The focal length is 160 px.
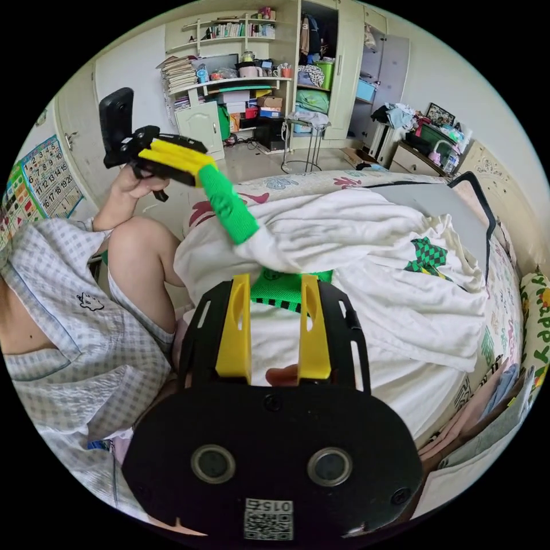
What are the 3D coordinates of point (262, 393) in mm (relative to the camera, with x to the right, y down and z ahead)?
(-5, 39, 47)

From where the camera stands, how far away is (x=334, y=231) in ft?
0.862

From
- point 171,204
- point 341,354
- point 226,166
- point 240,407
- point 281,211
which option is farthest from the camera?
point 226,166

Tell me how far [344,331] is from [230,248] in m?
0.203

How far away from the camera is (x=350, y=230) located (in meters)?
0.267

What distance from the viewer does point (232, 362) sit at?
0.061m

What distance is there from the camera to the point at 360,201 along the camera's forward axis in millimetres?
313

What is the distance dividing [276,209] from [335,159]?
193.7 centimetres

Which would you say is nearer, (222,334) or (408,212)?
(222,334)

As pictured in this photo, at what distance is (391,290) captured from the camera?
213 mm

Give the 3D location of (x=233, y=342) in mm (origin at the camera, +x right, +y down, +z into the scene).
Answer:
(-20, 30, 69)

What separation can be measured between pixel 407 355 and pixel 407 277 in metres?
0.133

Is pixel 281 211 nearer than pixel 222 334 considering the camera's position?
No

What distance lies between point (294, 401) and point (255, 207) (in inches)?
11.52

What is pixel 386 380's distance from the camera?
153 mm

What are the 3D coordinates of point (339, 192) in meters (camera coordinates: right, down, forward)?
(0.141, -0.190, 0.315)

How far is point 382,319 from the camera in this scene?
0.629ft

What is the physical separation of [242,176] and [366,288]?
1505 mm

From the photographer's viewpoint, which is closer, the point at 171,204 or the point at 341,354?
the point at 341,354

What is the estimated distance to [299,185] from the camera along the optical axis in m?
0.344

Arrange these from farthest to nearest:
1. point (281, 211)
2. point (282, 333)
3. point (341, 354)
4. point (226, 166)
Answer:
1. point (226, 166)
2. point (281, 211)
3. point (282, 333)
4. point (341, 354)

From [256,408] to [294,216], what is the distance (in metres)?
0.285

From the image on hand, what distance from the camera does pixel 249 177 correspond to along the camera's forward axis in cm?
130.0
